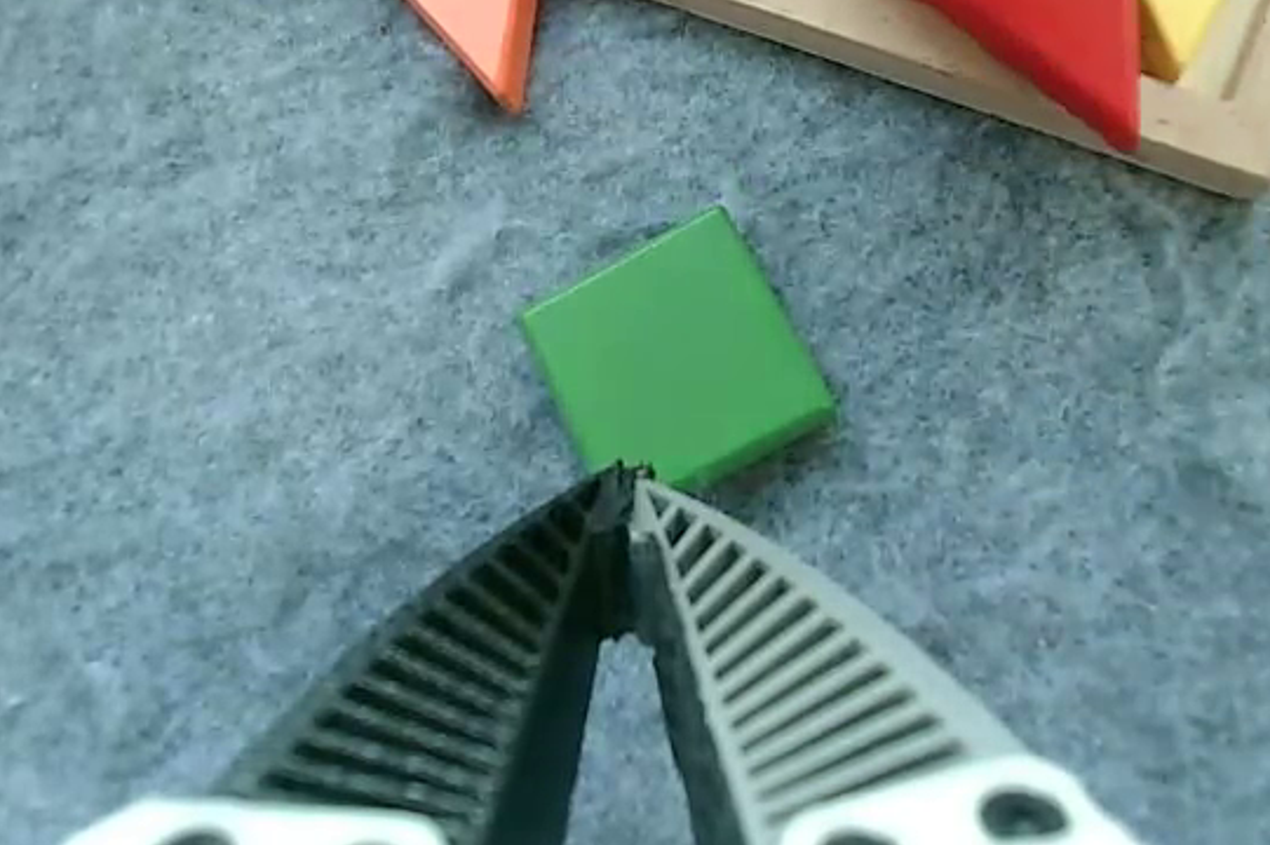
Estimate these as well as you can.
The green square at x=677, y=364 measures 1.4 inches across.
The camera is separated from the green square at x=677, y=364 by 5.9 inches.
